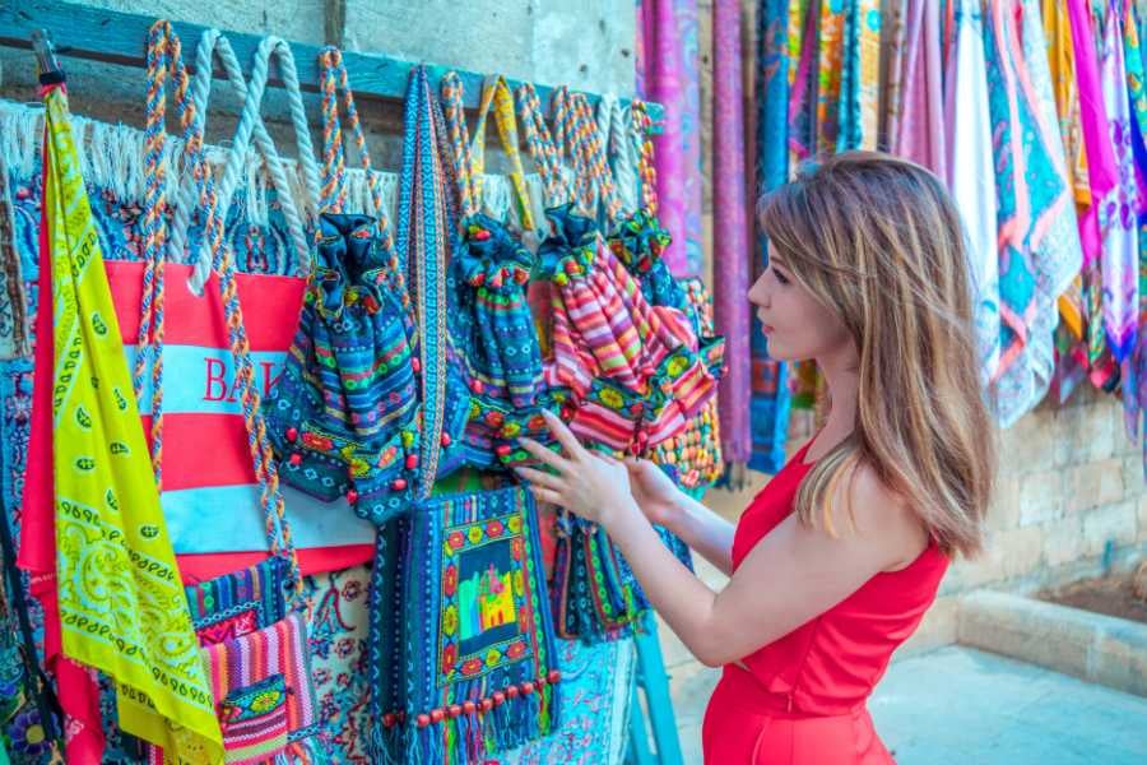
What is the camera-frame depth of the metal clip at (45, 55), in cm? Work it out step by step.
Edge pixels: (41, 28), (50, 74)
Real span parallel to the image plane: about 5.7 cm
Span in the image = sqrt((50 - 41)^2 + (74 - 28)^2) = 47 px
Focal length: about 1010 px
Depth = focal length * real span / span in the image = 1010 * 5.7 / 47 = 122.5 cm
